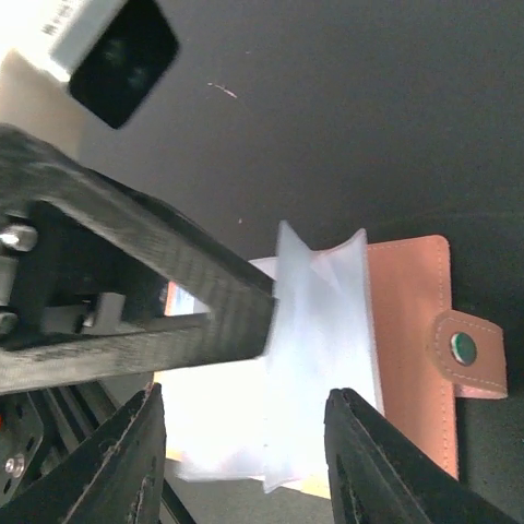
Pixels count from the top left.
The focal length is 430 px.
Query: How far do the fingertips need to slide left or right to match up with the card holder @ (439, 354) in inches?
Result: Best guess: 2.2 inches right.
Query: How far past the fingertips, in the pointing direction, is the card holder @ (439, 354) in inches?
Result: Around 1.1 inches to go.
